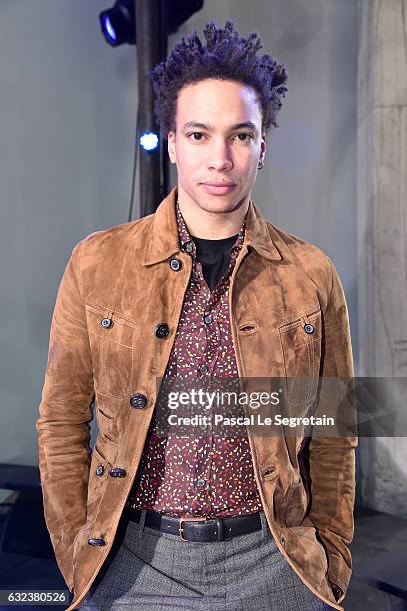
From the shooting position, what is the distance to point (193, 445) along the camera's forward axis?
1.35m

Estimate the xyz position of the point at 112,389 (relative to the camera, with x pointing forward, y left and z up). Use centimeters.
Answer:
(143, 18, -17)

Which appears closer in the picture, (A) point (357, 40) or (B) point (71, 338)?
(B) point (71, 338)

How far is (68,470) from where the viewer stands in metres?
1.49

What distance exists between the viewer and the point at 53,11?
3.58 meters

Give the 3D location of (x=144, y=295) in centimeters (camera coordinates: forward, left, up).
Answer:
(145, 12, 2)

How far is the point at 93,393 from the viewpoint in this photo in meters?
1.53

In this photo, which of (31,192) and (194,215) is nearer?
(194,215)

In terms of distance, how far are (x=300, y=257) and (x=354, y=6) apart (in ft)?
8.00

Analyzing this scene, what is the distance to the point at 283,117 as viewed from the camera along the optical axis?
3600 mm

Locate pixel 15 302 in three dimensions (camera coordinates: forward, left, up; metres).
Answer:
(3.64, 0.94, 0.02)

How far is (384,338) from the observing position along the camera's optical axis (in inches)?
134

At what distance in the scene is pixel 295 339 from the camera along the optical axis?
1478 mm

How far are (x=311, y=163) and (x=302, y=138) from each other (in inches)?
5.1

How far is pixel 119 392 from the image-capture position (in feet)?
4.68

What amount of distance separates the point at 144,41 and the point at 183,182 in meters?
1.83

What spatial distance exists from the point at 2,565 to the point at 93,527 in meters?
1.87

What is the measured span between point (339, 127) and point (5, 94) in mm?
1633

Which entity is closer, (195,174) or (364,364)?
(195,174)

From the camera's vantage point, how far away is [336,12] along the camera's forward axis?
354 cm

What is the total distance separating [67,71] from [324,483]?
2.73 meters
